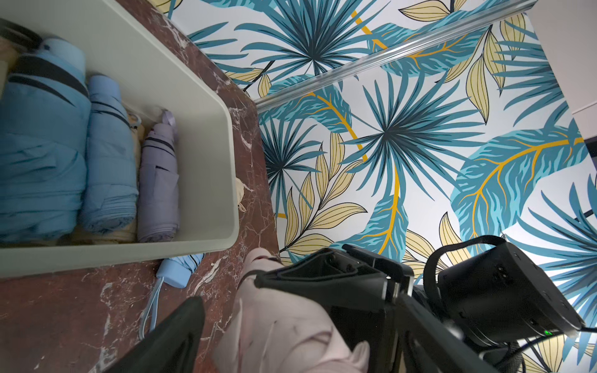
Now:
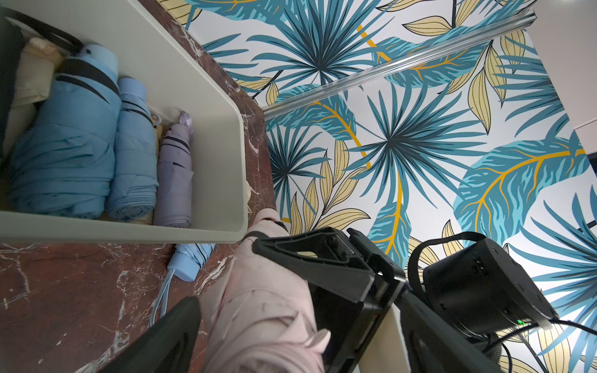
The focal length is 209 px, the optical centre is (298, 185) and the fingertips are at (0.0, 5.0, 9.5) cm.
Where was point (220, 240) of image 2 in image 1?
[210, 249]
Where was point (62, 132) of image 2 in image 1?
[17, 142]
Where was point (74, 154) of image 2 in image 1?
[33, 167]
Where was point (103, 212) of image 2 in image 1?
[75, 227]
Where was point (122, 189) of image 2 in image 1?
[95, 201]
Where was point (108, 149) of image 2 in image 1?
[76, 158]
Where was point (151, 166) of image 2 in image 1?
[129, 173]
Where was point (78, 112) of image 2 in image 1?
[37, 118]
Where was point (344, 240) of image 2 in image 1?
[344, 255]
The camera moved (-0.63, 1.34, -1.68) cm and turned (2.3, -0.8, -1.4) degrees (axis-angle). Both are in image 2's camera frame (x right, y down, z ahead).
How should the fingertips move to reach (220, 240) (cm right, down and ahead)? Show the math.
In image 1: (210, 249)
Lens distortion: small
Corrected for the turn = (210, 249) rotated by (-2.3, 0.8, 1.4) degrees = (211, 256)
Shift in y = 256 - 240 = 16 px
Pixels from centre = 256 - 185 = 71 px
Depth = (focal length * move down - pixels from centre * move ahead) / shift = (209 * 1.34 - 71 * (-1.68)) / 16 = (280.06 - (-119.28)) / 16 = 399.34 / 16 = 25.0 cm
Right of the camera ≈ -9.3 cm
Down from the camera ≈ 6.1 cm
Offset = (right, down, depth) - fingertips = (-9.3, 6.1, 25.0) - (0.0, 5.0, 9.5) = (-9.3, 1.1, 15.5) cm
Between the fingers? no
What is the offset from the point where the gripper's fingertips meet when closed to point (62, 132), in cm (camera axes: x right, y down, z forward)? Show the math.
In image 1: (17, 142)
Lens distortion: small
Corrected for the turn = (17, 142) rotated by (-2.3, 0.8, 1.4) degrees = (28, 145)
Shift in x = 28 - 62 = -34 px
Pixels from centre = 28 - 298 = -270 px
Depth = (focal length * move right - pixels from centre * move ahead) / shift = (209 * (-0.63) - (-270) * (-1.68)) / (-34) = (-131.67 - 453.6) / (-34) = -585.27 / (-34) = 17.2 cm
Right of the camera ≈ -19.5 cm
Down from the camera ≈ -4.1 cm
Offset = (right, down, depth) - fingertips = (-19.5, -4.1, 17.2) - (0.0, 5.0, 9.5) = (-19.5, -9.1, 7.7) cm
Between the fingers? no
